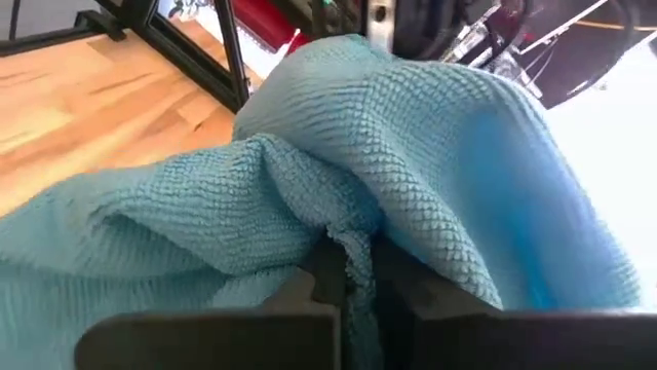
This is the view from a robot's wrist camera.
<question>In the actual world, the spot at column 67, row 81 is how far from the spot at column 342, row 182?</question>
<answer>18.1 inches</answer>
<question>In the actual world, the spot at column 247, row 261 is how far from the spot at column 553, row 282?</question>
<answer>3.5 inches</answer>
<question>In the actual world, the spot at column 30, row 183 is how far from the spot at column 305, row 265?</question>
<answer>14.1 inches</answer>
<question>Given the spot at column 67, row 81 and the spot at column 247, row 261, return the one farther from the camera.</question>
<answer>The spot at column 67, row 81</answer>
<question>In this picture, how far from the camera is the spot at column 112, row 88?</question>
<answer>17.4 inches</answer>
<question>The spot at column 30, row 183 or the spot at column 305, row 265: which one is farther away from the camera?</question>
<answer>The spot at column 30, row 183</answer>
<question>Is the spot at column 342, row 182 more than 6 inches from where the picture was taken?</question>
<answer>No</answer>
